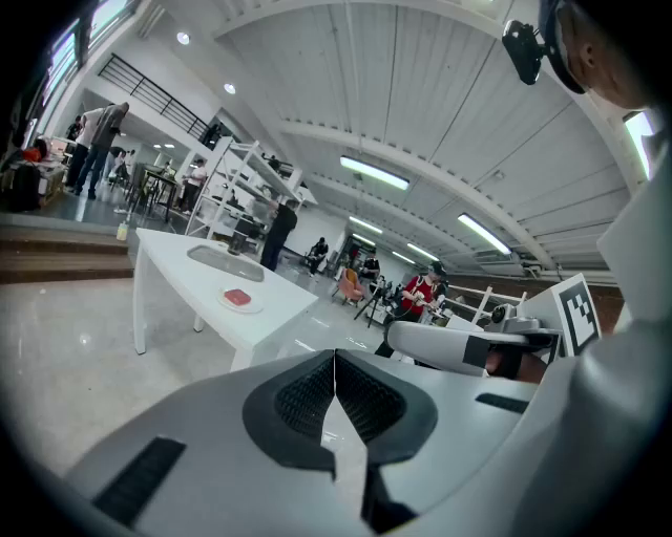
How far away from the viewer does the table near x=189, y=275 sit? It may not be in the frame, in which case answer "null".
=> ~1.4 feet
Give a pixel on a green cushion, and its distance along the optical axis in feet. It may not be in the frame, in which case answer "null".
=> null
